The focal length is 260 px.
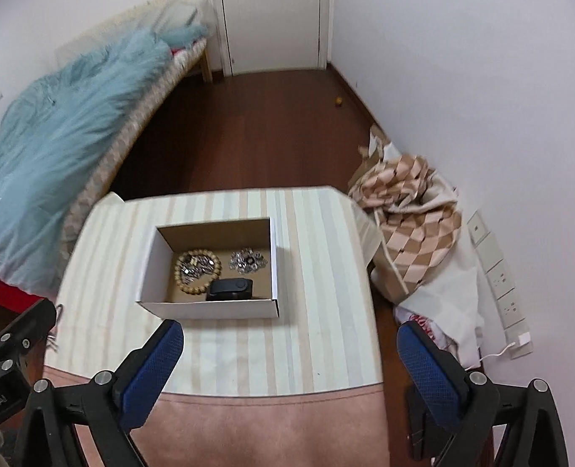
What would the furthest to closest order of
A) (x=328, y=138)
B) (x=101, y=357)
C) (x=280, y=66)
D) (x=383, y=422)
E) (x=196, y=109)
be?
(x=280, y=66) > (x=196, y=109) > (x=328, y=138) > (x=101, y=357) > (x=383, y=422)

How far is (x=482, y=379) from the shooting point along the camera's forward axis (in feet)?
0.191

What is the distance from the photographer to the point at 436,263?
0.626 m

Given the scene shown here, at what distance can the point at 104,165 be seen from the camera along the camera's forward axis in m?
0.602

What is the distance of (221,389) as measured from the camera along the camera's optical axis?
0.927ft

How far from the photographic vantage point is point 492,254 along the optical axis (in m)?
0.568

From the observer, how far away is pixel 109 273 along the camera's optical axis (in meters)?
0.384

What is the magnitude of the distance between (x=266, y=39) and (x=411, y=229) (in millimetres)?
2041

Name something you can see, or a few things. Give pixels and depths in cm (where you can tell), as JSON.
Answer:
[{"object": "open cardboard box", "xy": [153, 265], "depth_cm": 33.1}, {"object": "black band", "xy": [231, 288]}, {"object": "wooden bead bracelet", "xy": [184, 288]}, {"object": "table", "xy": [325, 257], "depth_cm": 39.6}]

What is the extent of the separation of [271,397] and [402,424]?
576 mm

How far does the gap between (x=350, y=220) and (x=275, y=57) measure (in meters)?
2.176

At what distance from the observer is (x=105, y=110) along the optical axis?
1.952 feet

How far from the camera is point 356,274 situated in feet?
1.238

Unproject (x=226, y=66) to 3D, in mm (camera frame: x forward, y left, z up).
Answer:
(1952, 545, 1519)

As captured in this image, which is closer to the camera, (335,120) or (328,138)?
(328,138)

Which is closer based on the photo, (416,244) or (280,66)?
(416,244)

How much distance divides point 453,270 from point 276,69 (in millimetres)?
2210

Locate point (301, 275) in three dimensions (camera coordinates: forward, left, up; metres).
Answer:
(0.378, -0.021, -0.062)
